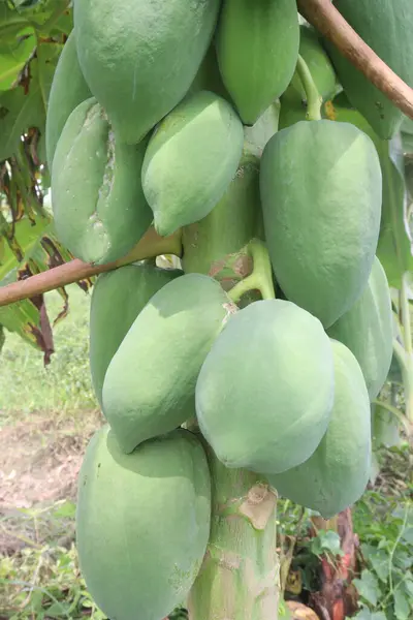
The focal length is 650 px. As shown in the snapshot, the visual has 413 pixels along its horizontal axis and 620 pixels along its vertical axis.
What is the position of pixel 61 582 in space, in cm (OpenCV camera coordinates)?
(-42, 78, 188)

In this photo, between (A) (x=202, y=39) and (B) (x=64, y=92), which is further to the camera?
(B) (x=64, y=92)

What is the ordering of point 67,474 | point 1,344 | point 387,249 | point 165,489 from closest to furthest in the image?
point 165,489 → point 387,249 → point 1,344 → point 67,474

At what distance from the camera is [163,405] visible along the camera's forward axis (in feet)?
1.62

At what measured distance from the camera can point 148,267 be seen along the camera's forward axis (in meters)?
0.60

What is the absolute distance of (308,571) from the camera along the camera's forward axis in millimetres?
1819

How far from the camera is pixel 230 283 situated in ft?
1.84

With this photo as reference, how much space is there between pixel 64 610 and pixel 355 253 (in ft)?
5.06

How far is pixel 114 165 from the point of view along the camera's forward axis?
520 millimetres

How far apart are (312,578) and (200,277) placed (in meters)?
1.53

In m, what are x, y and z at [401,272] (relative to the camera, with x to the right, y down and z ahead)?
(0.40, -0.08, 1.35)

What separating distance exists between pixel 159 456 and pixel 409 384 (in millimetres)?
1366

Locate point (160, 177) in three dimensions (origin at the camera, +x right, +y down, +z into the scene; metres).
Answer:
(-0.03, -0.10, 0.47)

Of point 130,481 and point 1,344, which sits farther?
point 1,344

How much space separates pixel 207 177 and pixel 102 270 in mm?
161

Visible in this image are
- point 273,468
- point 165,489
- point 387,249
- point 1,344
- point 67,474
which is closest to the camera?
point 273,468

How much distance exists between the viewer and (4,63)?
1.46 m

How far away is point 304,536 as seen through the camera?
196 centimetres

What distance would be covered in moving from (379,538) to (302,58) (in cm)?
168

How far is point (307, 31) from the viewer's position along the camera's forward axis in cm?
58

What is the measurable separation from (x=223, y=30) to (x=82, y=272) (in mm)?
232

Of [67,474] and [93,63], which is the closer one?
[93,63]

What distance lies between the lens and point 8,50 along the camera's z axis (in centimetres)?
144
